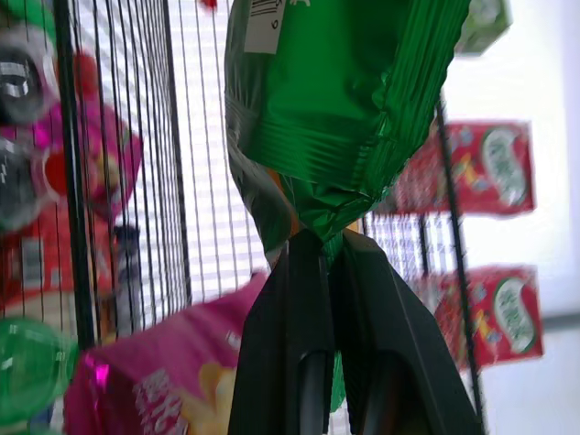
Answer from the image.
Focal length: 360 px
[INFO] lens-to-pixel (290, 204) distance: 8.2 centimeters.
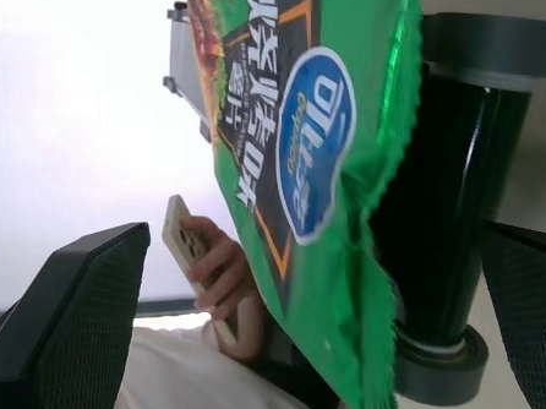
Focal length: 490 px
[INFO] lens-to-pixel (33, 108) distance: 87.1 centimeters.
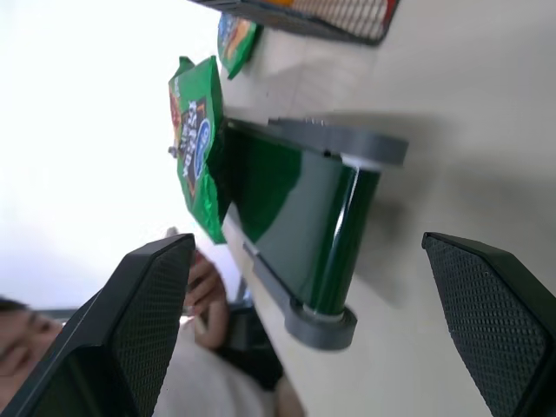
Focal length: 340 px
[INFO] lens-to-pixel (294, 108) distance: 35.3 centimeters.
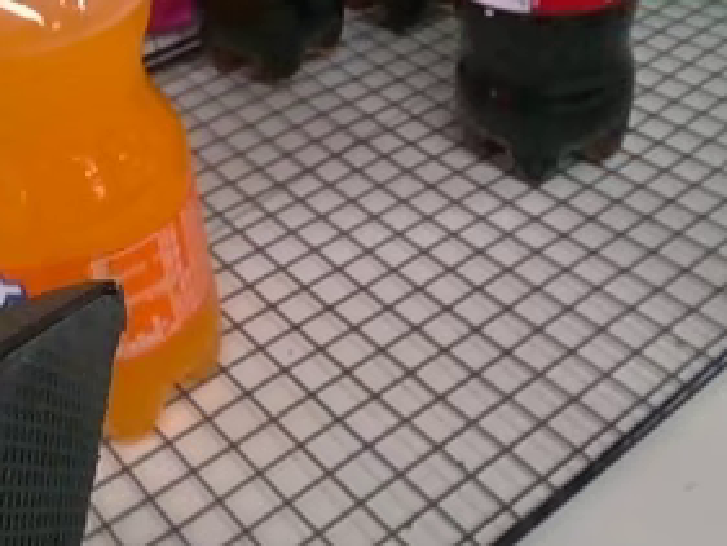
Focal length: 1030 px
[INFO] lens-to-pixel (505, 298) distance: 29.8 centimeters.
